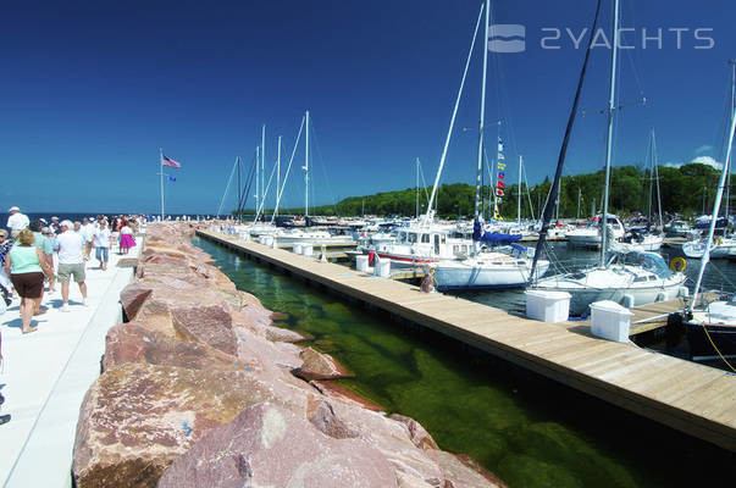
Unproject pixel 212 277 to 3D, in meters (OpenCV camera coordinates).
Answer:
(-6.36, 1.38, 15.21)

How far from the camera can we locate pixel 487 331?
906cm

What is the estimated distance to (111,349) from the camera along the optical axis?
431 centimetres

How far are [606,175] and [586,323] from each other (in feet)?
27.3

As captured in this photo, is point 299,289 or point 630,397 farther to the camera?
point 299,289

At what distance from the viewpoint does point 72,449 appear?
10.2ft

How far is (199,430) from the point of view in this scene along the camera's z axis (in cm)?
327

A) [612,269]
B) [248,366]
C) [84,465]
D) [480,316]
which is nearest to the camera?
[84,465]

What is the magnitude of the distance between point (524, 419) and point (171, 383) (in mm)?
6178

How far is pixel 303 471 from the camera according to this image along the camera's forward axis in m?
2.58

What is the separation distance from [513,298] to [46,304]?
1708 cm

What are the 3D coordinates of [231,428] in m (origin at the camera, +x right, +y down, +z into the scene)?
(-1.05, 1.42, 2.84)

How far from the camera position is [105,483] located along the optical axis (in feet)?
9.12

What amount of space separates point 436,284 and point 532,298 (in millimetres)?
7850

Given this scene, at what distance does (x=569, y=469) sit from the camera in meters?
5.60

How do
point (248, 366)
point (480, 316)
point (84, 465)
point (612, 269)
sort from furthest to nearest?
point (612, 269) > point (480, 316) > point (248, 366) > point (84, 465)

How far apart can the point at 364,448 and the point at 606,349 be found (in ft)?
22.2

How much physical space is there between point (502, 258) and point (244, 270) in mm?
16221

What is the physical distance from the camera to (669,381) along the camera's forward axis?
6.33m

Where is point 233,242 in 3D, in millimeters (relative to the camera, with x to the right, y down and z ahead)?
(-12925, -176, 35688)

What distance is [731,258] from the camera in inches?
1467

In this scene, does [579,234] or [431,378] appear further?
[579,234]

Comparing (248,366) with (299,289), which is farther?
(299,289)
